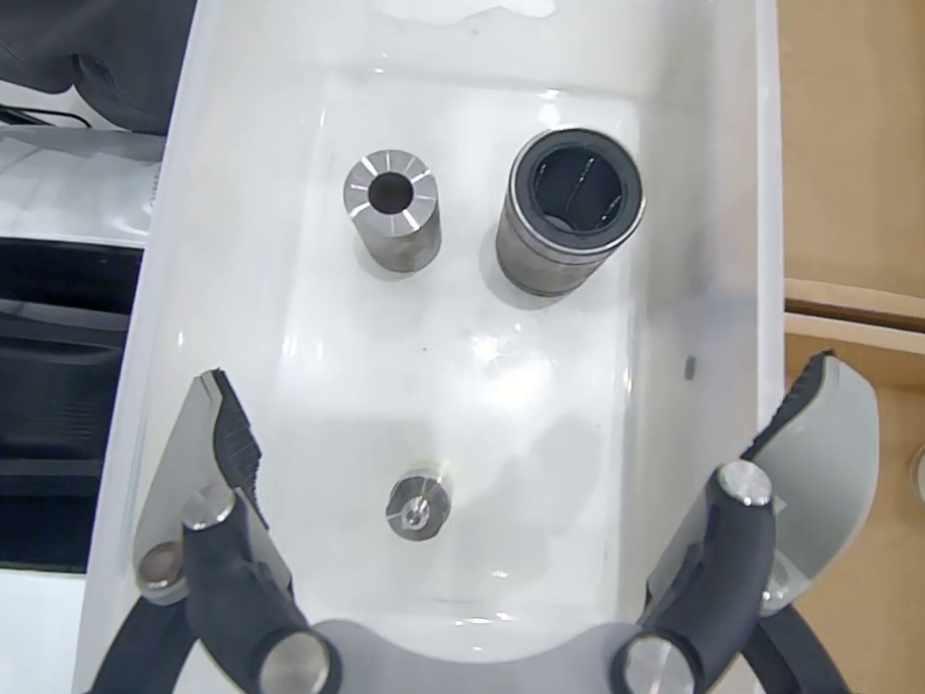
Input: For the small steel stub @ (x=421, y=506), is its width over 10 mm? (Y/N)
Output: Y
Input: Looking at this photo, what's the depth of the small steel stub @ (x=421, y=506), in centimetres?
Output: 18.0 cm
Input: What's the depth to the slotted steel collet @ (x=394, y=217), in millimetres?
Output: 192 mm
